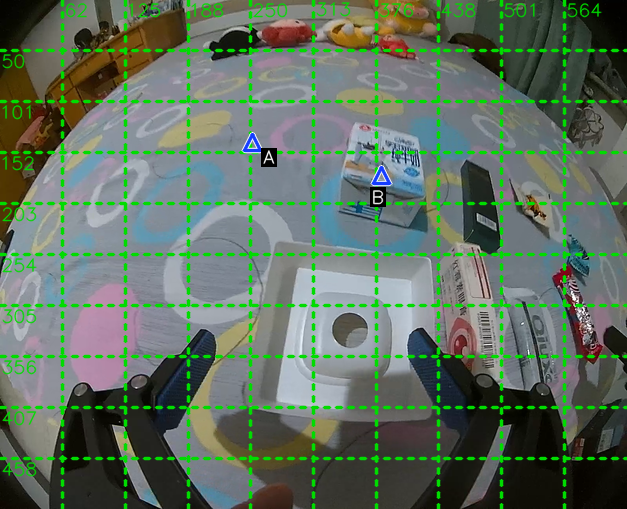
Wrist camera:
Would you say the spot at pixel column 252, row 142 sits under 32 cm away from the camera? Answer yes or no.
Yes.
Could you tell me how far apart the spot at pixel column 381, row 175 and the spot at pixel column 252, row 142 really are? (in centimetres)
16.6 cm.
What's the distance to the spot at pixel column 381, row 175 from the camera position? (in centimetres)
16.4 cm.
